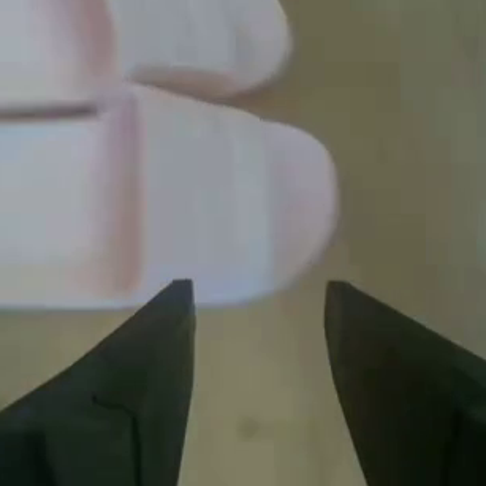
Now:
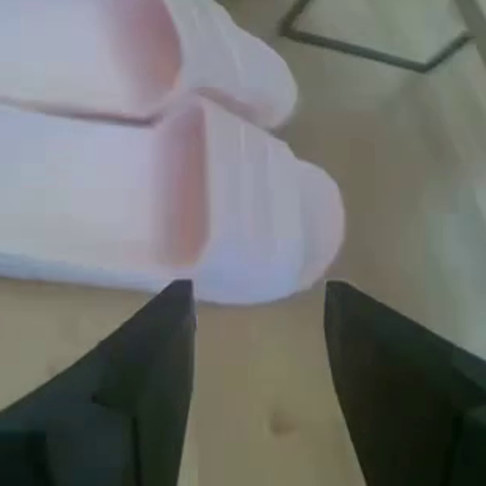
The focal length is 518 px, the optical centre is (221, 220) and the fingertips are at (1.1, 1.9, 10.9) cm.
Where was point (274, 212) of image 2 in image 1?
[234, 213]
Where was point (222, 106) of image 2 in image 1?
[166, 91]
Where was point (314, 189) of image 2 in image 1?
[296, 164]
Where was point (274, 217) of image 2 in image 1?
[233, 219]
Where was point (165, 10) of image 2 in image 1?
out of view
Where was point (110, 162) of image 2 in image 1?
[44, 167]
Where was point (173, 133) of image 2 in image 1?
[114, 128]
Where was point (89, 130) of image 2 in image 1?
[14, 135]
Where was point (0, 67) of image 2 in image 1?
out of view
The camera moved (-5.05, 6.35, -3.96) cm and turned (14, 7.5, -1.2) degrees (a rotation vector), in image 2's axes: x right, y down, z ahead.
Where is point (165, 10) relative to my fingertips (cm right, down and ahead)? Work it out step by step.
Same point in image 1: out of view, so can't triangulate
Estimated depth: about 28.3 cm
Right of the camera = (x - centre x) * depth / focal length = (165 - 221) * 28.3 / 518 = -3.1 cm
Down from the camera = (y - centre y) * depth / focal length = (10 - 220) * 28.3 / 518 = -11.5 cm
From the fingertips = (right, down, depth) - fingertips = (-3.1, -11.5, 28.3) - (1.1, 1.9, 10.9) = (-4.2, -13.4, 17.4) cm
Between the fingers? no
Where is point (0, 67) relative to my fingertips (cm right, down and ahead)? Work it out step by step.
Same point in image 1: out of view, so can't triangulate
Estimated depth: about 26.1 cm
Right of the camera = (x - centre x) * depth / focal length = (0 - 221) * 26.1 / 518 = -11.1 cm
Down from the camera = (y - centre y) * depth / focal length = (67 - 220) * 26.1 / 518 = -7.7 cm
From the fingertips = (right, down, depth) - fingertips = (-11.1, -7.7, 26.1) - (1.1, 1.9, 10.9) = (-12.2, -9.6, 15.2) cm
Between the fingers? no
